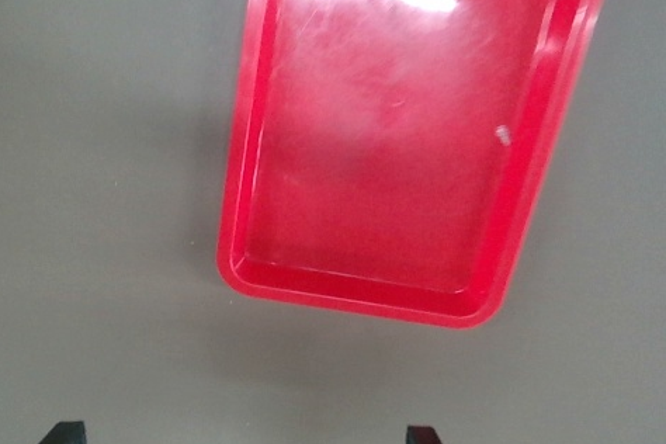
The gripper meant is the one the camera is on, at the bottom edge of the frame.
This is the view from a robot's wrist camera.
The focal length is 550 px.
Q1. Compute the left/right, up/down and forward/back components of the move to the tray seen at x=396, y=138, in the hand frame. Round it. Say it as you would aloud.
A1. Right: eleven centimetres, up: eleven centimetres, forward: thirty-two centimetres

